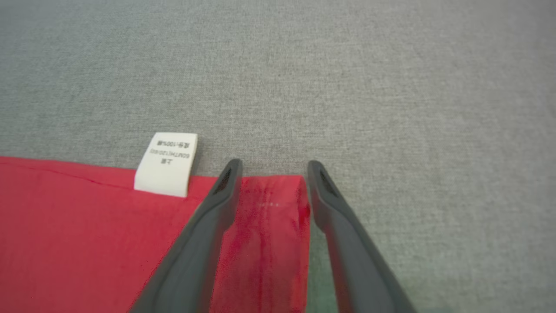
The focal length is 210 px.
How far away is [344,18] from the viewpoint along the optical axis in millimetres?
150

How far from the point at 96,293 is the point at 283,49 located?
165 mm

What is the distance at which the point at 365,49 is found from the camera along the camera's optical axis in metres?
0.138

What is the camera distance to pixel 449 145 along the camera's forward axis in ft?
0.374

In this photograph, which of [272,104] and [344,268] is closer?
[344,268]

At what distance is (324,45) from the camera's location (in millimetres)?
140

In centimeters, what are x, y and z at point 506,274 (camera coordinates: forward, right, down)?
(9.3, 10.8, 5.7)

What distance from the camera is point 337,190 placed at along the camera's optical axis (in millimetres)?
87

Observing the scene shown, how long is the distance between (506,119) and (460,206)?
0.215 ft

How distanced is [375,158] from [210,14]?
0.154m

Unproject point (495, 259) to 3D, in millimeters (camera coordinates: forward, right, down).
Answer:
(95, 104, 50)

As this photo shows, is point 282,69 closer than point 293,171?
No

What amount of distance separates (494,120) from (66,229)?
0.240 meters

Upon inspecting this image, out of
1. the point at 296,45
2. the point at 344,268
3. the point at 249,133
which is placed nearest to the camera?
the point at 344,268

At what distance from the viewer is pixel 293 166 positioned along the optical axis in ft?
0.365

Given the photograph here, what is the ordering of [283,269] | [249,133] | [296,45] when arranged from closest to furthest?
[283,269]
[249,133]
[296,45]

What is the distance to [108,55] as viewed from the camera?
144 mm

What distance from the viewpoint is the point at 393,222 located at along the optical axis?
101mm

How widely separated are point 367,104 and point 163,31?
5.88 inches

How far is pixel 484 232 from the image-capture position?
99 mm

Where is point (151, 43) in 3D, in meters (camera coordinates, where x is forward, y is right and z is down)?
(0.146, -0.088, -0.077)

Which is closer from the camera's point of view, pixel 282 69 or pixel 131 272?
pixel 131 272
